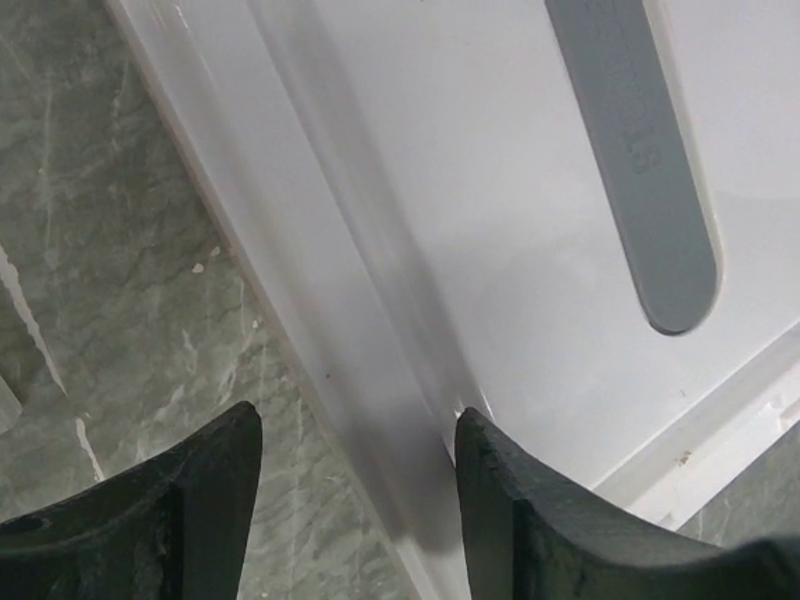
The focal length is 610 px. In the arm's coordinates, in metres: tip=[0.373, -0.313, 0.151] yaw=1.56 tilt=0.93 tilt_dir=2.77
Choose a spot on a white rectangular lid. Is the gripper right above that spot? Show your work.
White rectangular lid: at (490, 274)
Where the gripper would land: (357, 414)
Offset right in the picture: about 0.029 m
Offset up in the picture: about 0.034 m
Picture right, in the arm's axes = (cos(yaw), sin(yaw)) = (cos(1.56), sin(1.56)) = (0.011, 1.000)
Picture up, in the arm's axes = (-sin(yaw), cos(yaw)) = (-1.000, 0.011)
Move = offset right * picture right + offset up * picture up = 0.029 * (0.011, 1.000) + 0.034 * (-1.000, 0.011) = (-0.034, 0.029) m
Goal = tip + move = (0.373, -0.313) + (-0.034, 0.029) = (0.339, -0.284) m
Distance to move = sqrt((-0.034)^2 + 0.029^2) = 0.045 m
Lined up (within 0.02 m)? 0.045 >= 0.02, so no
